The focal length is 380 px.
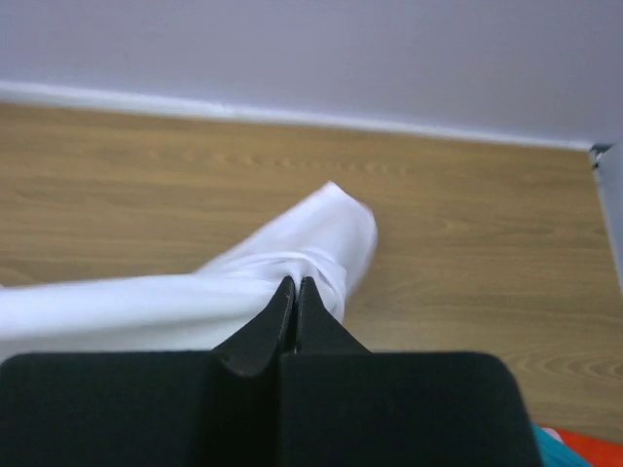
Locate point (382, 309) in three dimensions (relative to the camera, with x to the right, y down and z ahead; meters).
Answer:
(0.076, 0.084, 0.430)

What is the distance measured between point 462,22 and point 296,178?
9.89 inches

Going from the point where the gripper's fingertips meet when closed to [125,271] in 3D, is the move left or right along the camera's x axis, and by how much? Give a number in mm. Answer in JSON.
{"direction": "left", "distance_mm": 212}

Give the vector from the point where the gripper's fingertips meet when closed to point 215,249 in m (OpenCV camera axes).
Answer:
(-0.110, -0.003, 0.303)

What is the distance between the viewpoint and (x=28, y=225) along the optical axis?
0.457 m

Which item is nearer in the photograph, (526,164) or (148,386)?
(148,386)

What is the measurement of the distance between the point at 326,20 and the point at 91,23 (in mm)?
274

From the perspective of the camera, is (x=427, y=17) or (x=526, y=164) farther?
(x=526, y=164)

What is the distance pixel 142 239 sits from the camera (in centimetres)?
45.4

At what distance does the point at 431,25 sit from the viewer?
0.398 meters

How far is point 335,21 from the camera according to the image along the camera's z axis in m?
0.406

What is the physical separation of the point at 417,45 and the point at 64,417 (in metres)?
0.471

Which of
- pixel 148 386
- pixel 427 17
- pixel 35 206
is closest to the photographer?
pixel 148 386

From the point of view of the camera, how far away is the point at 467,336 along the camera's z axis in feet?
1.382

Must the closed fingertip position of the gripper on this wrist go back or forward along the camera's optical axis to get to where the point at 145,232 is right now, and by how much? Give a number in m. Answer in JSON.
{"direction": "forward", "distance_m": 0.309}

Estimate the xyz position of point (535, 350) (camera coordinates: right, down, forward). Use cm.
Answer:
(24.4, 12.7, 41.7)

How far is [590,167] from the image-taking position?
514mm

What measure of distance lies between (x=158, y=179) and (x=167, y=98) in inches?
5.22

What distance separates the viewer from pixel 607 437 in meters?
0.386

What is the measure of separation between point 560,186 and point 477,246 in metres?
0.154

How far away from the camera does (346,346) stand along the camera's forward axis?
0.264 feet

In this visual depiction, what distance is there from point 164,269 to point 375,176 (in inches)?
11.15

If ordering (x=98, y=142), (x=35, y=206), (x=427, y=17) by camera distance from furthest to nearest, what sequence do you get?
(x=98, y=142), (x=35, y=206), (x=427, y=17)

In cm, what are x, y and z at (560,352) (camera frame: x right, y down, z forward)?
(27.2, 12.9, 41.7)

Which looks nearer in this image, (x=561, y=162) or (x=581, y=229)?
(x=581, y=229)

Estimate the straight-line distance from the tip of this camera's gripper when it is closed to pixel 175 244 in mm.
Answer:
343

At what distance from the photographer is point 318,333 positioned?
89 mm
